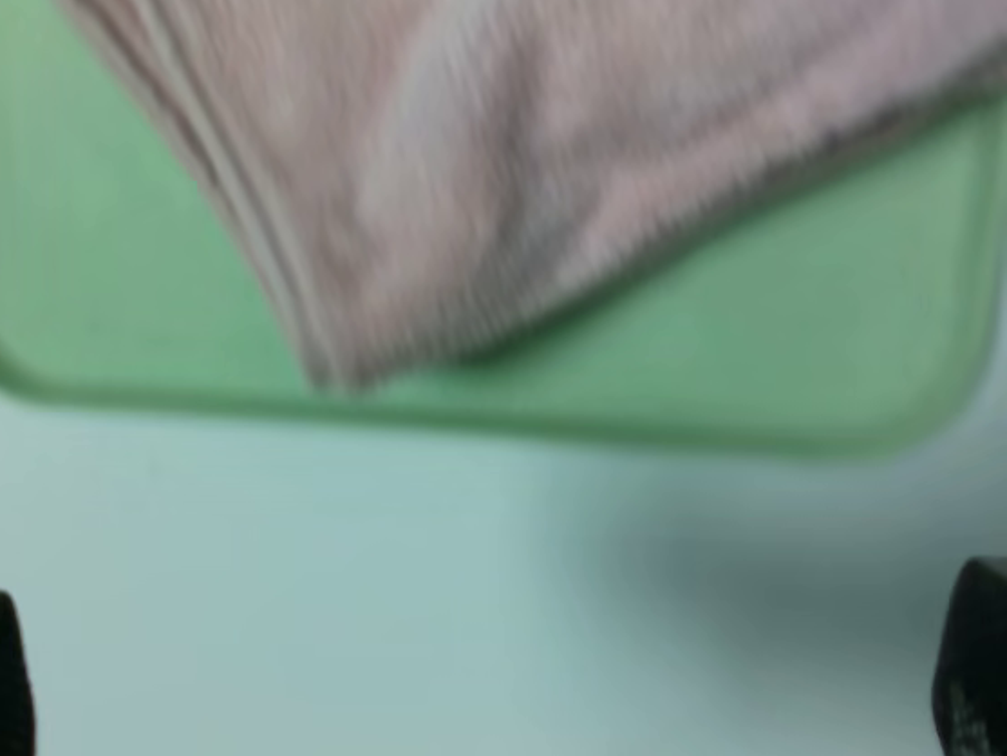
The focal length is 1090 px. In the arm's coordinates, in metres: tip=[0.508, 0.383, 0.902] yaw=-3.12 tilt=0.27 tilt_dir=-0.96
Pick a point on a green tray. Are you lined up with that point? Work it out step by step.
Green tray: at (828, 324)
Where the gripper would land: (544, 389)
Gap right in the image ≈ 0.070 m
Gap up in the image ≈ 0.017 m
Image right, in the arm's axes = (cos(yaw), sin(yaw)) = (cos(-3.12), sin(-3.12)) = (-1.000, -0.022)
Image up, in the arm's axes = (-sin(yaw), cos(yaw)) = (0.022, -1.000)
Move = gap right · image right + gap up · image up = 0.070 · (-1.000, -0.022) + 0.017 · (0.022, -1.000) = (-0.070, -0.019) m
Target = tip + move = (0.508, 0.383) + (-0.070, -0.019) = (0.438, 0.364) m
Length of the move = √((-0.070)² + (-0.019)²) = 0.073 m
Lined up (within 0.02 m)? 0.073 ≥ 0.02, so no
